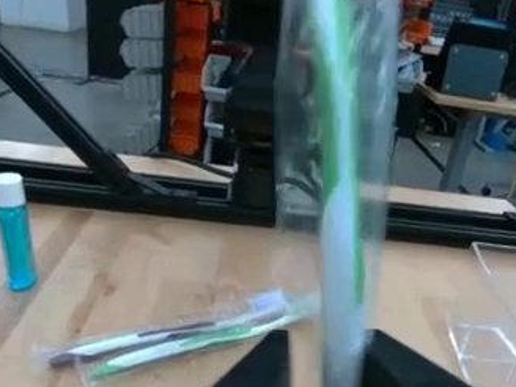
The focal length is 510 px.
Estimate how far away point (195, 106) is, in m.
2.510
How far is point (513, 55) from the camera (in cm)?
217.3
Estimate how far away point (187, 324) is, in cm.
38.7
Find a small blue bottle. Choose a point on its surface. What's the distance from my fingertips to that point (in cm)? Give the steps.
Where the fingertips would meet: at (323, 349), depth ≈ 10.9 cm
Small blue bottle: at (5, 181), depth ≈ 37.2 cm
Forward = object depth - fingertip depth = 37.2 - 10.9 = 26.3 cm
Right of the fingertips ≈ -20.8 cm
Down from the fingertips ≈ -7.8 cm
Total distance = √(forward² + right² + down²) = √(26.3² + (-20.8)² + (-7.8)²) = 34.4 cm
